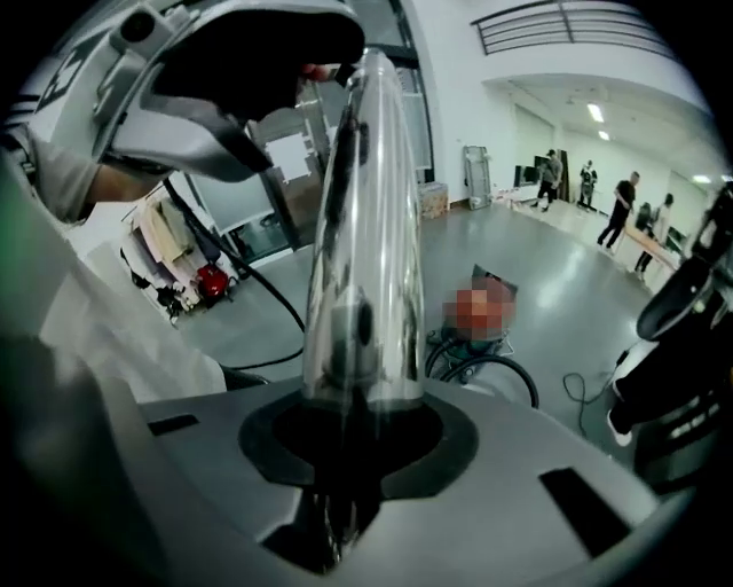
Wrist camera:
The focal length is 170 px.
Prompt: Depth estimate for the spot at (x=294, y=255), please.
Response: Approximately 244.9 cm.

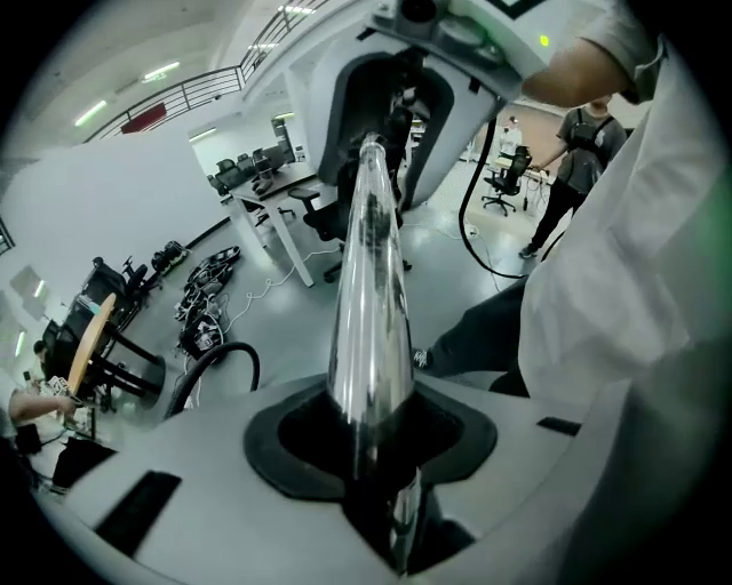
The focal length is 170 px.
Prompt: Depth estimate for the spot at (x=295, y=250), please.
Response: Approximately 111.3 cm.

